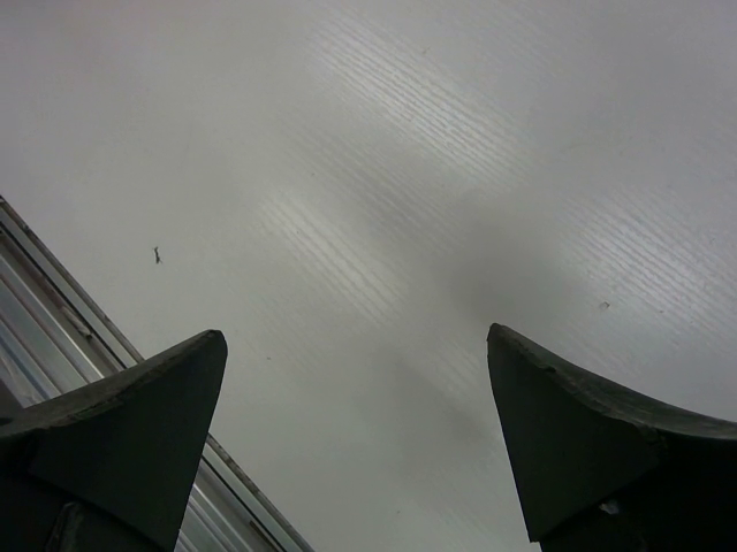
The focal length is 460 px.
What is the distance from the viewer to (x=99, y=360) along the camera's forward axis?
0.355m

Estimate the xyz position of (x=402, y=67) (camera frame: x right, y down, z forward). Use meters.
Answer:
(0.018, -0.119, 0.255)

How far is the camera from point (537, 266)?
23.6 cm

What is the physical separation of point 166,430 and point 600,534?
0.092 metres

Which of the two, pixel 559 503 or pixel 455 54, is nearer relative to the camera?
pixel 559 503

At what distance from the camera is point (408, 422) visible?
267 mm

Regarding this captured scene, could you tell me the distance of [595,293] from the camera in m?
0.228

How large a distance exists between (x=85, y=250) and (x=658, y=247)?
0.383 meters

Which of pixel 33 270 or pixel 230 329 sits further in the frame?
pixel 33 270

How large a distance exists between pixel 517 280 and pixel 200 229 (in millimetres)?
209

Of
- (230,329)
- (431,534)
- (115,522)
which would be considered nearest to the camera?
(115,522)

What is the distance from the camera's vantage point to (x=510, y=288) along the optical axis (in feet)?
0.793

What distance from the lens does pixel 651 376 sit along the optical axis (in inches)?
8.70

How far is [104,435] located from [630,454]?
3.48 inches

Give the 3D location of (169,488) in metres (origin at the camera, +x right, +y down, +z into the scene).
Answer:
(-0.048, 0.050, 0.108)

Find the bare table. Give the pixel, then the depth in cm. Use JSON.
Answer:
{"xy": [380, 173], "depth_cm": 26.3}

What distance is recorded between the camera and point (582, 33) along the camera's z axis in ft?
0.729

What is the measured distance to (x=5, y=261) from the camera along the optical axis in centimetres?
38.7
